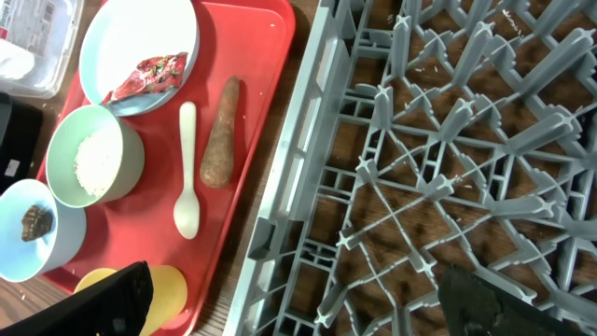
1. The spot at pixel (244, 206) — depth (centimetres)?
32.1 centimetres
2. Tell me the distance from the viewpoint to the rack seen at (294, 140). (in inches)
8.6 inches
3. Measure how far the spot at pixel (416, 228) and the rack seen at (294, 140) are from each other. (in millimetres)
137 millimetres
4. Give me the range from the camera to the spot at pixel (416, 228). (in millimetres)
264 millimetres
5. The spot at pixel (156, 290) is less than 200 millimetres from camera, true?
No
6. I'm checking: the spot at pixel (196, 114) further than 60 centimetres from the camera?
No
